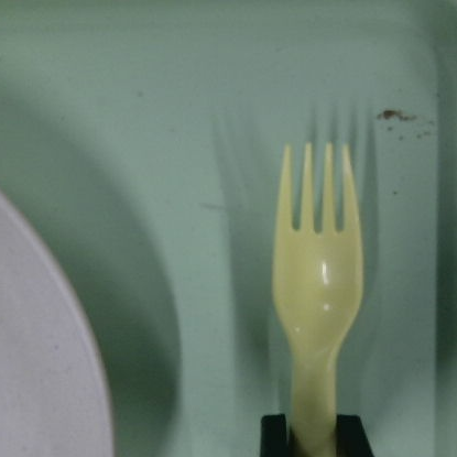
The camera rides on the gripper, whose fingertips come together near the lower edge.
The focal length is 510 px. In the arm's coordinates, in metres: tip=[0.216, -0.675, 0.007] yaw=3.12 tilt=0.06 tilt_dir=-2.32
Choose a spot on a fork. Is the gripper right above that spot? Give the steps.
Fork: at (318, 263)
Going straight down, the gripper lands at: (311, 450)
Offset right in the picture: about 0.003 m
Offset up in the picture: about 0.059 m
Picture right, in the arm's axes = (cos(yaw), sin(yaw)) = (cos(3.12), sin(3.12)) = (-1.000, 0.022)
Picture up, in the arm's axes = (-sin(yaw), cos(yaw)) = (-0.022, -1.000)
Move = offset right * picture right + offset up * picture up = 0.003 * (-1.000, 0.022) + 0.059 * (-0.022, -1.000) = (-0.004, -0.059) m
Goal = tip + move = (0.216, -0.675) + (-0.004, -0.059) = (0.212, -0.734) m
Length of the move = sqrt((-0.004)^2 + (-0.059)^2) = 0.059 m
Lined up (within 0.02 m)? 0.059 >= 0.02, so no
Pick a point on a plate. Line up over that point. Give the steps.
Plate: at (14, 432)
Going straight down, the gripper lands at: (311, 450)
Offset right in the picture: about -0.091 m
Offset up in the picture: about 0.009 m
Picture right, in the arm's axes = (cos(yaw), sin(yaw)) = (cos(3.12), sin(3.12)) = (-1.000, 0.022)
Picture up, in the arm's axes = (-sin(yaw), cos(yaw)) = (-0.022, -1.000)
Move = offset right * picture right + offset up * picture up = -0.091 * (-1.000, 0.022) + 0.009 * (-0.022, -1.000) = (0.091, -0.011) m
Goal = tip + move = (0.216, -0.675) + (0.091, -0.011) = (0.307, -0.686) m
Length of the move = sqrt(0.091^2 + (-0.011)^2) = 0.092 m
Lined up already (within 0.02 m)? 0.092 >= 0.02, so no
